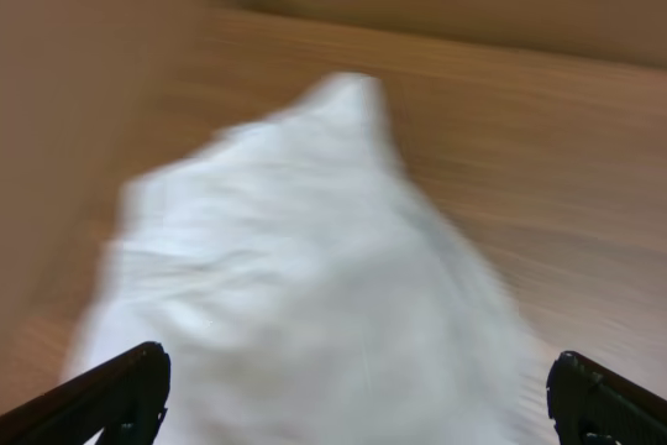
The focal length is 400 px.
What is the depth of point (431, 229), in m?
0.328
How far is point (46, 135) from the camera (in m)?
0.360
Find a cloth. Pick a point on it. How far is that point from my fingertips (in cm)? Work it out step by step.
Where the fingertips would meet: at (358, 365), depth ~ 9.5 cm
Cloth: at (326, 309), depth ~ 31.3 cm
Ahead = object depth - fingertip depth = 31.3 - 9.5 = 21.8 cm
Right of the fingertips ~ -2.7 cm
Down from the fingertips ~ 3.3 cm
Distance = sqrt(ahead**2 + right**2 + down**2) = sqrt(21.8**2 + (-2.7)**2 + 3.3**2) = 22.2 cm
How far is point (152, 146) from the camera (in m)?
0.415
